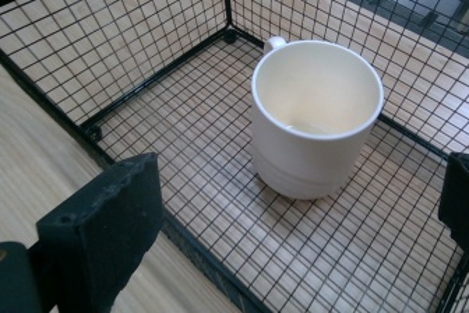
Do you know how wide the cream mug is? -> Best guess: 6.8 cm.
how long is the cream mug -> It measures roughly 11.2 cm.
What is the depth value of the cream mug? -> The camera is 23.8 cm from the cream mug.
